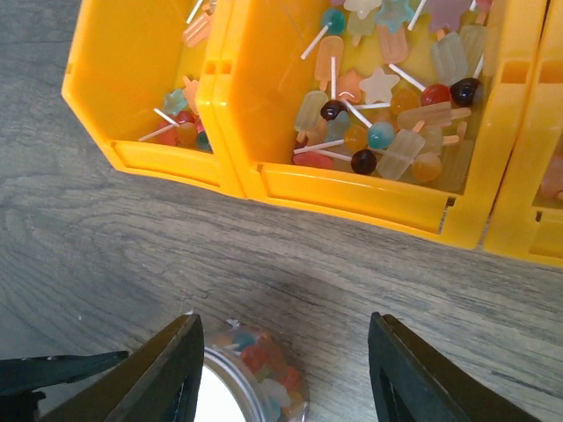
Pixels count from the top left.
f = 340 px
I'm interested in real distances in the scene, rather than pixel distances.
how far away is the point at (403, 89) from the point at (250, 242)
About 133 mm

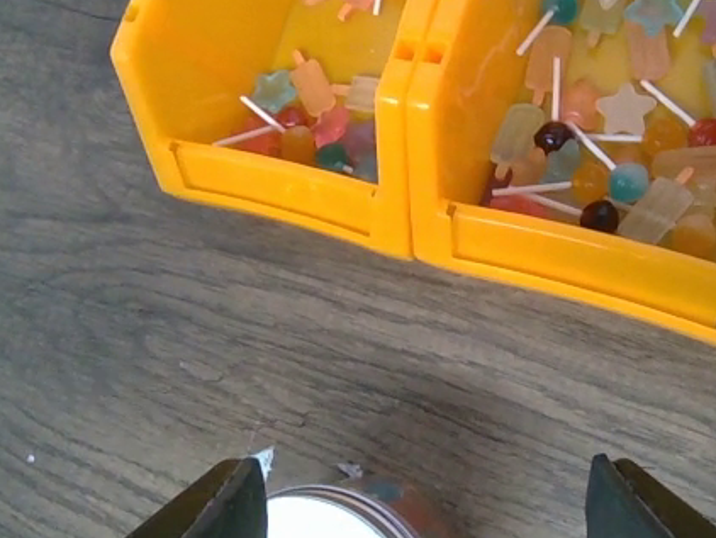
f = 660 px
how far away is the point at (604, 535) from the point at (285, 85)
About 256 mm

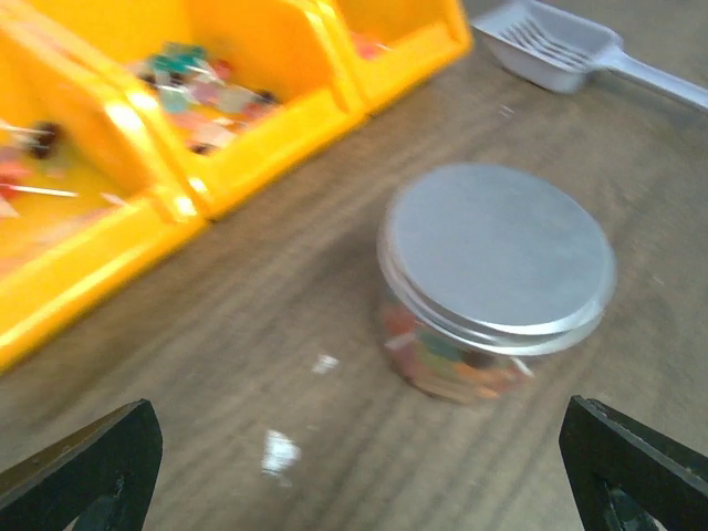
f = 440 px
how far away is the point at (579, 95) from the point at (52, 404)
About 394 mm

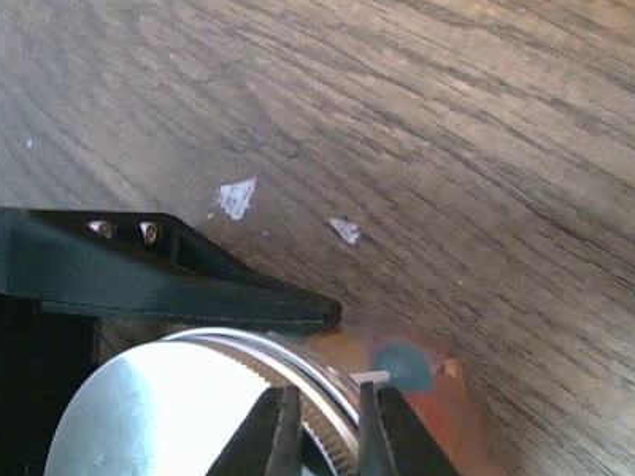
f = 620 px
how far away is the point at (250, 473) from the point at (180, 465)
About 51 mm

